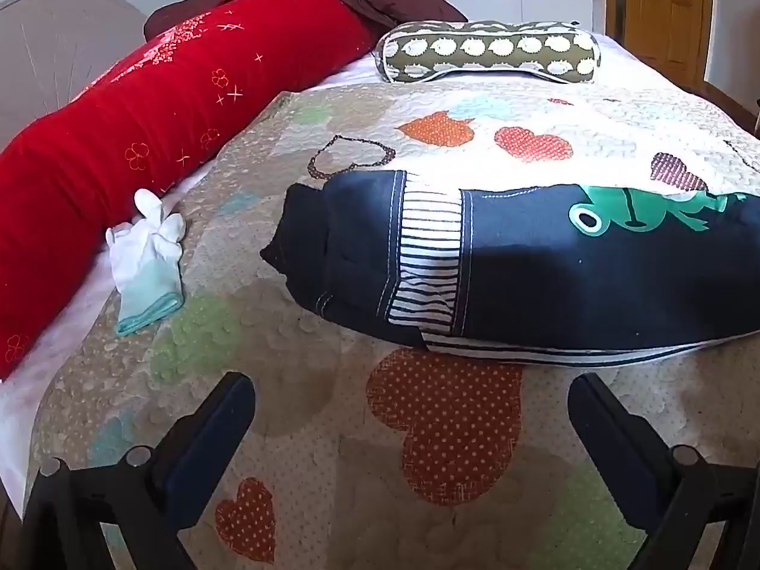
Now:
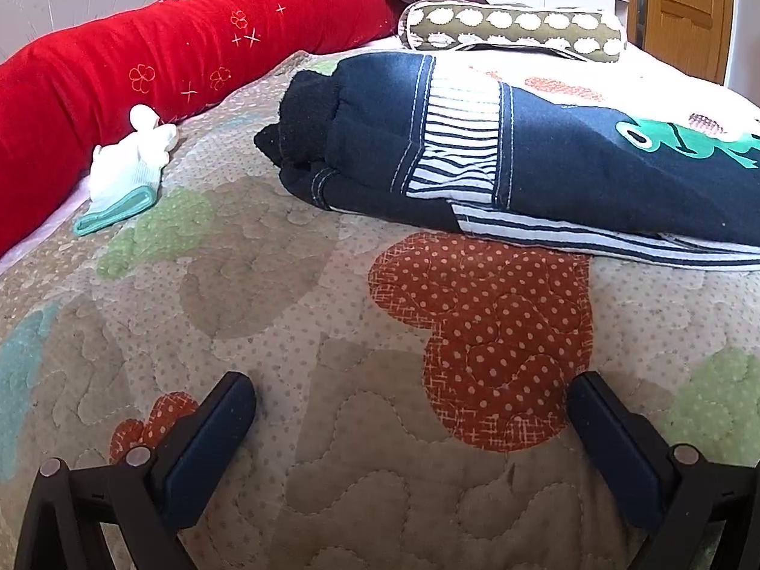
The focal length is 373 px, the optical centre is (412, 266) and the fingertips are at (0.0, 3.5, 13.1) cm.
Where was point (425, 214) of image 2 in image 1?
[403, 337]
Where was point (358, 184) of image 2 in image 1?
[351, 308]
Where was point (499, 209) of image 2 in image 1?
[455, 335]
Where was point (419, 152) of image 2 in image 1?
[396, 284]
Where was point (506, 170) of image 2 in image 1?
[463, 300]
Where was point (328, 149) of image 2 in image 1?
[325, 281]
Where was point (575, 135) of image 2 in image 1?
[523, 254]
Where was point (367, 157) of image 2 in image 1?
[356, 290]
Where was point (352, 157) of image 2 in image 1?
[344, 289]
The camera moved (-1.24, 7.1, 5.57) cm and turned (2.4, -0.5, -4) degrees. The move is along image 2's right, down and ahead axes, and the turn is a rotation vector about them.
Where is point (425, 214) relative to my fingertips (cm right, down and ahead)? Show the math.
Match in image 1: (403, 337)
Lens distortion: small
Corrected for the turn = (403, 337) rotated by (-2.4, 0.5, 4) degrees = (401, 353)
Shift in y = 353 - 214 = 139 px
Pixels from centre = 353 - 266 = 87 px
Depth = (focal length × move down - pixels from centre × move ahead) / shift = (373 × 7.1 - 87 × 5.57) / 139 = (2648.3 - 484.59) / 139 = 2163.71 / 139 = 15.6 cm
Right of the camera = (x - centre x) × depth / focal length = (425 - 412) × 15.6 / 373 = 0.5 cm
Down from the camera = (y - centre y) × depth / focal length = (214 - 266) × 15.6 / 373 = -2.2 cm
Offset = (right, down, depth) - fingertips = (0.5, -2.2, 15.6) - (0.0, 3.5, 13.1) = (0.5, -5.7, 2.5) cm
Between the fingers? no
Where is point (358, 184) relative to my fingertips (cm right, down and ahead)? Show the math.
Match in image 1: (351, 308)
Lens distortion: small
Corrected for the turn = (351, 308) rotated by (-2.4, 0.5, 4) degrees = (351, 320)
Shift in y = 320 - 184 = 136 px
Pixels from centre = 320 - 266 = 54 px
Depth = (focal length × move down - pixels from centre × move ahead) / shift = (373 × 7.1 - 54 × 5.57) / 136 = (2648.3 - 300.78) / 136 = 2347.52 / 136 = 17.3 cm
Right of the camera = (x - centre x) × depth / focal length = (358 - 412) × 17.3 / 373 = -2.5 cm
Down from the camera = (y - centre y) × depth / focal length = (184 - 266) × 17.3 / 373 = -3.8 cm
Offset = (right, down, depth) - fingertips = (-2.5, -3.8, 17.3) - (0.0, 3.5, 13.1) = (-2.5, -7.3, 4.2) cm
Between the fingers? no
